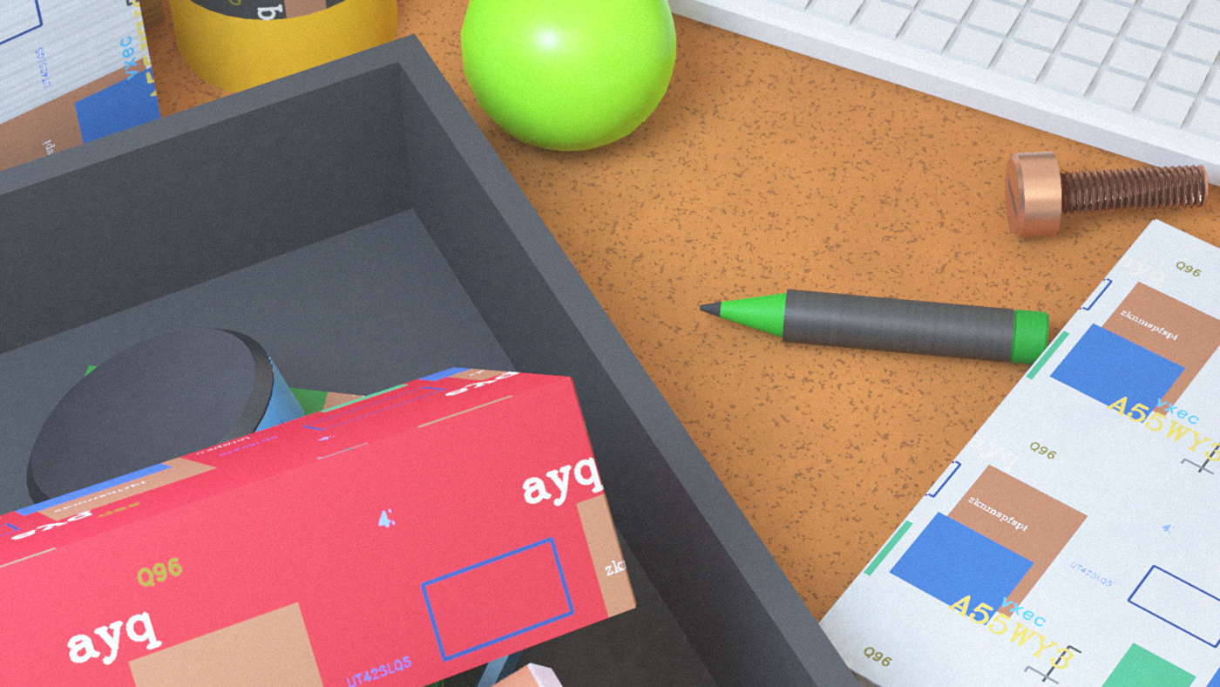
### is the point at [804, 46] further away than 40 cm from cam
(yes/no)
yes

### is the bolt at pixel [1092, 191] further away than 55 cm from cam
(yes/no)
yes

### is the point at [710, 612] further away than 60 cm from cam
(yes/no)
yes

### is the marker at pixel [893, 324] further away than 210 cm from cam
(yes/no)
no

### is the point at [1120, 369] further away than 50 cm from cam
(yes/no)
yes

### is the point at [600, 430] further away than 50 cm from cam
(yes/no)
yes

### Find the distance between the marker at pixel [893, 324] and the bolt at pixel [1092, 191].
9.8 cm

